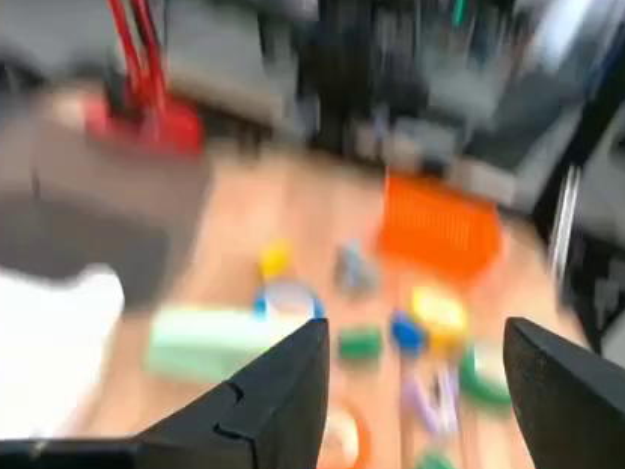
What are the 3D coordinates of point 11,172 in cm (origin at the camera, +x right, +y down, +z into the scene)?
(-27.3, -5.6, 48.1)

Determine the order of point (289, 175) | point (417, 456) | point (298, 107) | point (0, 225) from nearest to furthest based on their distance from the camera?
point (417, 456), point (0, 225), point (289, 175), point (298, 107)

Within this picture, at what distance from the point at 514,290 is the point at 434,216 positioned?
0.460 ft

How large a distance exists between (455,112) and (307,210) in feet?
1.750

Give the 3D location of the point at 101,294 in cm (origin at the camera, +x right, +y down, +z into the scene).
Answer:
(-12.8, 3.7, 31.5)

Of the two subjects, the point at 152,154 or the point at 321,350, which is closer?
the point at 321,350

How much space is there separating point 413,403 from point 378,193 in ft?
1.205

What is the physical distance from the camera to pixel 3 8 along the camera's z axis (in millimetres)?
3274

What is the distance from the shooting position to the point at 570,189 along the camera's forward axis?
0.696 meters

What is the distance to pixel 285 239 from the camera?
541mm

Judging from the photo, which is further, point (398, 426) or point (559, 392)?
point (398, 426)

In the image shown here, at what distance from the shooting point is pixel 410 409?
0.382 metres

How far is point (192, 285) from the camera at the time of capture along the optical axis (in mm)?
445

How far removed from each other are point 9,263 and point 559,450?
0.436m

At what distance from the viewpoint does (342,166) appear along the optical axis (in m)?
0.742

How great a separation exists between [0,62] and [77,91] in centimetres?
8.6

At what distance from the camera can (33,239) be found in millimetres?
443

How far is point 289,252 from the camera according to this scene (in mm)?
498

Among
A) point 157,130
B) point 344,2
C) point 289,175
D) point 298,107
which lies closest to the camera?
point 344,2

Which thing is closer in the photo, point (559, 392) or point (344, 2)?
point (559, 392)

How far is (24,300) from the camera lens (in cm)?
32.8

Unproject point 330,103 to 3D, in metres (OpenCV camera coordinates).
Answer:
(0.029, -0.192, 0.724)

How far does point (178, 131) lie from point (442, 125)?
0.588 m
